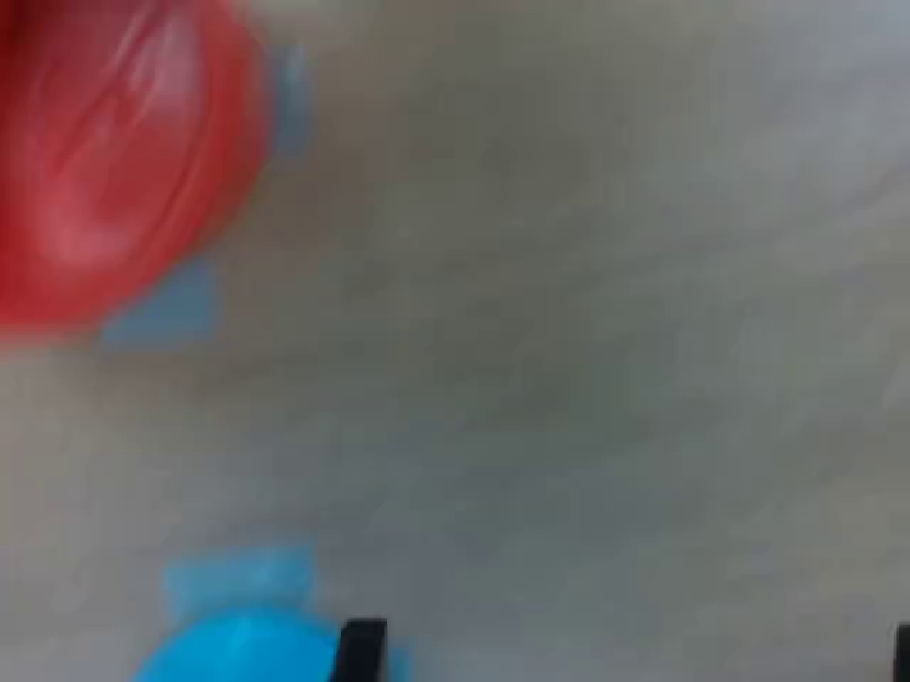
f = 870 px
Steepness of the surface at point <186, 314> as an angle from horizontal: 0°
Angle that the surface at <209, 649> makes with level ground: 85°
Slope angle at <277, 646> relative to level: 84°
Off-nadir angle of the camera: 12°
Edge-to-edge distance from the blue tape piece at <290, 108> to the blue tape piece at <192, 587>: 11.4 cm
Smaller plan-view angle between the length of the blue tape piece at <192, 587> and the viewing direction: 84°
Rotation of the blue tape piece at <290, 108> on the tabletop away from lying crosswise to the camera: 86°
